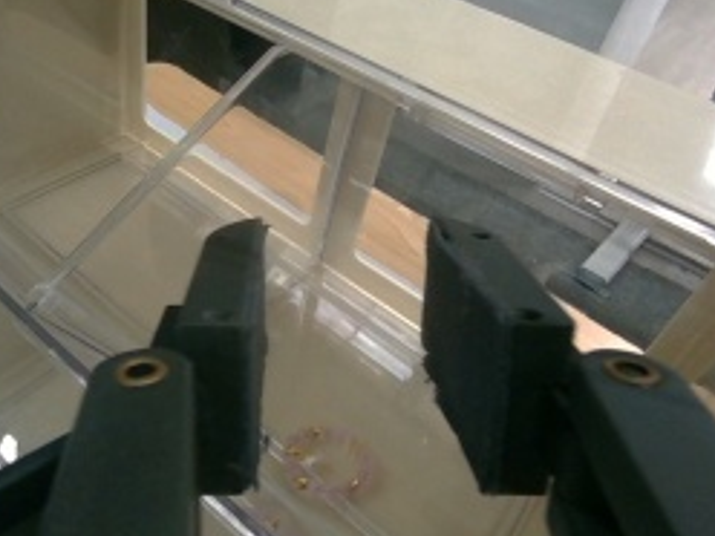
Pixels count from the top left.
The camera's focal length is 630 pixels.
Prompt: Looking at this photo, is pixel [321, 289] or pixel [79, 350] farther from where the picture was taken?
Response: pixel [321, 289]

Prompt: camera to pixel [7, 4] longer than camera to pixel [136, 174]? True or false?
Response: false

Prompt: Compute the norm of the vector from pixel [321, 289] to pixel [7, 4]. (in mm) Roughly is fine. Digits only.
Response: 170

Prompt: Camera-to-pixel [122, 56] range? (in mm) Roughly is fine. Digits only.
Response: 284

